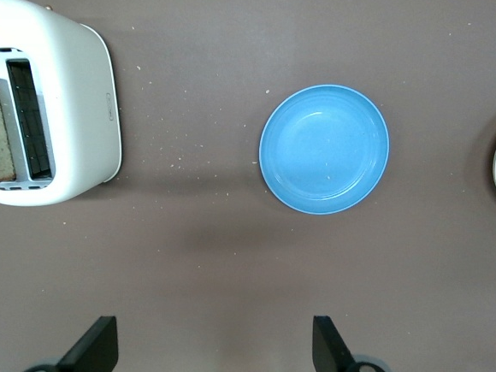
Which border of the frame, left or right, lies nearest the blue plate located at (324,138)?
A: right B: left
A: right
Which way, left or right, is the wrong direction to pan the camera to centre the toaster?
A: right B: left
A: right
